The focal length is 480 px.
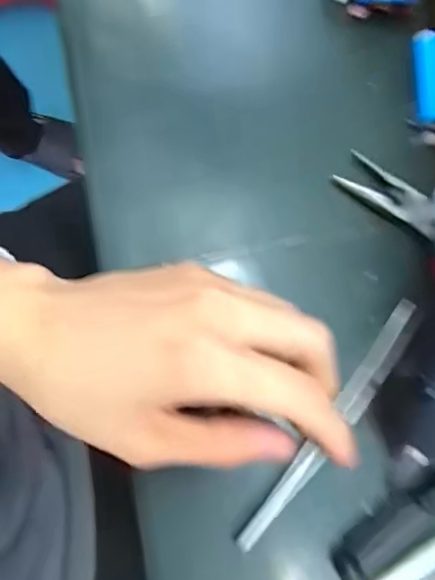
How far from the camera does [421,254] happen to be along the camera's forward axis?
0.239 meters

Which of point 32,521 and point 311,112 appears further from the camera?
point 311,112

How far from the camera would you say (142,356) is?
0.568 ft

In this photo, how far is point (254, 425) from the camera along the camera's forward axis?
0.659 ft

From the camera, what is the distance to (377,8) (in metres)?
0.252

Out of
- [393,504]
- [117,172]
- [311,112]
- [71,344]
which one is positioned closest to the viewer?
[71,344]

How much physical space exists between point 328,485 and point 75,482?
0.207 metres

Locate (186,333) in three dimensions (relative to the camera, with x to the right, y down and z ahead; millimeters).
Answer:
(-11, 15, 174)

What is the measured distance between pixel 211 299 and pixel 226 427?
0.171 ft

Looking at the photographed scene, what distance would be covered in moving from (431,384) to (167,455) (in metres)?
0.104

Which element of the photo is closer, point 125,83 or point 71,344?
point 71,344

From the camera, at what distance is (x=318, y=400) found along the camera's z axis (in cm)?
17.5

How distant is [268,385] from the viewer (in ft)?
0.568

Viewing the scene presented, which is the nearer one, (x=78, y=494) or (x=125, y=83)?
(x=78, y=494)

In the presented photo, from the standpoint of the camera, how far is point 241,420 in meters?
0.201

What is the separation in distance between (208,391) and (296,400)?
0.102ft

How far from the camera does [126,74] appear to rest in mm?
533

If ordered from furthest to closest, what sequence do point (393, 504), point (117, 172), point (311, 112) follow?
point (117, 172)
point (311, 112)
point (393, 504)

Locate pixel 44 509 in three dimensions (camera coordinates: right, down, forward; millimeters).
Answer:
(-121, 151, 346)

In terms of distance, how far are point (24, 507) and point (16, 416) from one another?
5.9 cm

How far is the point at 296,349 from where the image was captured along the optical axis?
18.9cm

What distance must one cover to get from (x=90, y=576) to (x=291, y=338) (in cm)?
27.6

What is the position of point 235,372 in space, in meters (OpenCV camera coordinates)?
(0.006, 0.028, 0.171)
